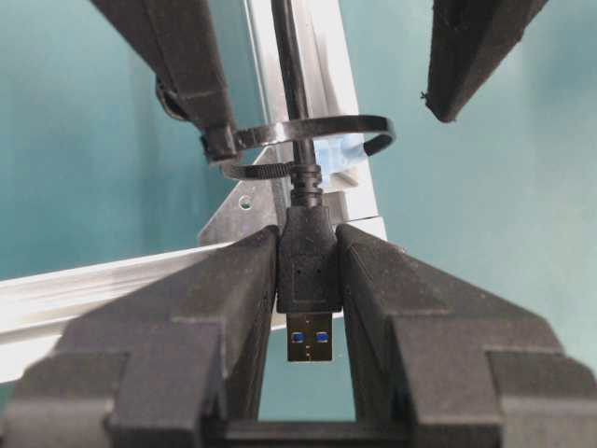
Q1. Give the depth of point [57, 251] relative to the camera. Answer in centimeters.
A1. 20.8

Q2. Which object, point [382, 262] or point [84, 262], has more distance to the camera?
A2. point [84, 262]

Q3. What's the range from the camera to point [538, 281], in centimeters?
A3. 22.8

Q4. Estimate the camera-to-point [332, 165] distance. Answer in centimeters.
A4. 18.7

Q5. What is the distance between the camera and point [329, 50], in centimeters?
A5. 20.4

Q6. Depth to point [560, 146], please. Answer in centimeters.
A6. 23.5

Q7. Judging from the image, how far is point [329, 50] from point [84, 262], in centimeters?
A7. 11.3

